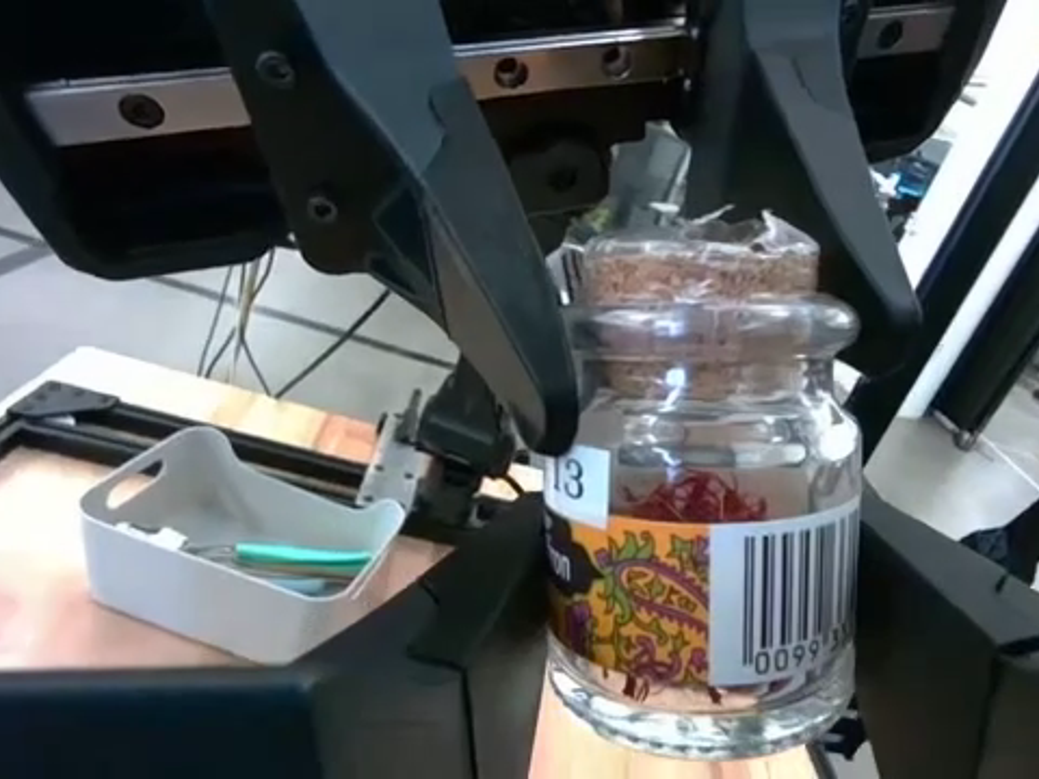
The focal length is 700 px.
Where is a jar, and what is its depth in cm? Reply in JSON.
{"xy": [704, 483], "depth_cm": 7.3}
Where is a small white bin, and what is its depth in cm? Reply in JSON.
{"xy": [208, 498], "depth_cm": 59.9}
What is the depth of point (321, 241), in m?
0.116
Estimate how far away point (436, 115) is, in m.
0.084
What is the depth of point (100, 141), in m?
0.107
